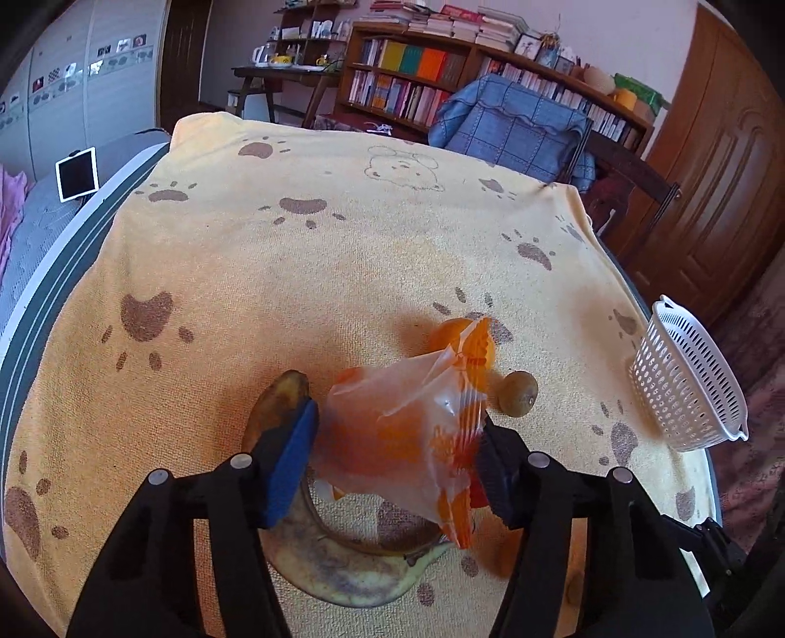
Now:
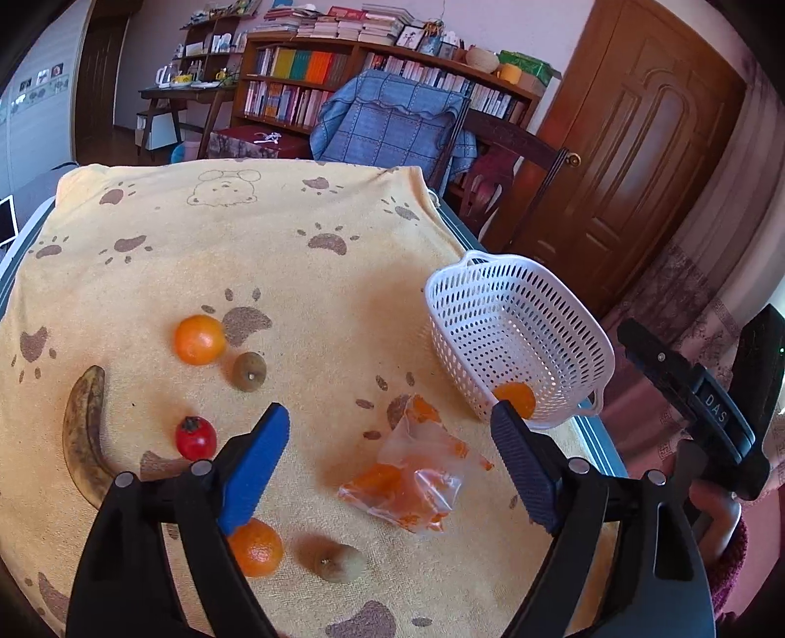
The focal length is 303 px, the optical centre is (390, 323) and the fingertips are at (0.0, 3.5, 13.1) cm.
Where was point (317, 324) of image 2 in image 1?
[550, 343]
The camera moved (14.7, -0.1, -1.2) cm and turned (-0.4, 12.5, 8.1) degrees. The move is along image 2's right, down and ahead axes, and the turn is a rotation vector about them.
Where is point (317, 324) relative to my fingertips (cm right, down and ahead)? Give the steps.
In image 1: (550, 343)
Lens distortion: too large to triangulate
Depth by eye: about 26.4 cm
Right of the camera: about -6.5 cm
Down from the camera: about 0.0 cm
Offset = (right, down, depth) - fingertips = (-6.5, 0.0, 26.4) - (0.0, 3.5, 13.1) = (-6.5, -3.5, 13.3) cm
Between the fingers? no
